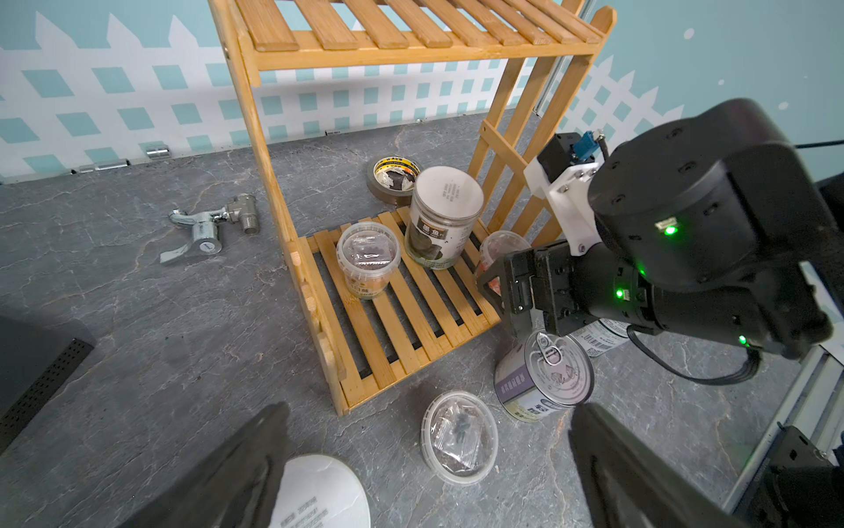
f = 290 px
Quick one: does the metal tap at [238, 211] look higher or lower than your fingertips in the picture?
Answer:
higher
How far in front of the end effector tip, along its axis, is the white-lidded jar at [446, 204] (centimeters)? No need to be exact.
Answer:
26
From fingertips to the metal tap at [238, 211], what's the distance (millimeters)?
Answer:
398
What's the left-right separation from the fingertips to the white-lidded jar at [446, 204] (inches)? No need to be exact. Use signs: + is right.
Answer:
1
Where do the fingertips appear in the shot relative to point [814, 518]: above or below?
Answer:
above
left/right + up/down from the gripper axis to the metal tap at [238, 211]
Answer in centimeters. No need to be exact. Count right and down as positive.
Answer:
-25, 4
